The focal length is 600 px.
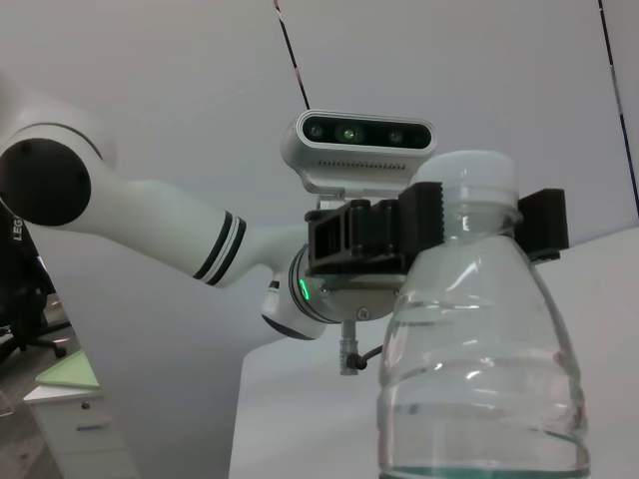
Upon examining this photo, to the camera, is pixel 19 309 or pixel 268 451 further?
pixel 19 309

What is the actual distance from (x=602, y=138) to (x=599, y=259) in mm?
169

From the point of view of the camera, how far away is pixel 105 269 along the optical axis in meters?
0.820

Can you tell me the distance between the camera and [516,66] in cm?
79.8

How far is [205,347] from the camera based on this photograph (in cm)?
85.8

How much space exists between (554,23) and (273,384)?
1.902 ft

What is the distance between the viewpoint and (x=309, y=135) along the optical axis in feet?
1.139

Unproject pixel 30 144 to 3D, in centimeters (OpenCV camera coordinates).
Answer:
(-19.9, -6.5, 41.1)

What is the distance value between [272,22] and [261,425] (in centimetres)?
48.8

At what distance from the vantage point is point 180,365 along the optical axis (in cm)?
86.4

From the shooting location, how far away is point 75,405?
1544 mm

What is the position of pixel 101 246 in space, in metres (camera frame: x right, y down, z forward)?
(-0.300, 0.008, 0.811)

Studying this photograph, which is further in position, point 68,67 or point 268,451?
point 68,67

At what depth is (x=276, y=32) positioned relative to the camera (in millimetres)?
771

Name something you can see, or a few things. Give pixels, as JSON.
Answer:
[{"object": "white cap", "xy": [467, 180]}]

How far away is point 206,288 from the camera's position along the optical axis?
0.836 meters

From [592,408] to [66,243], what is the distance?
0.654 metres
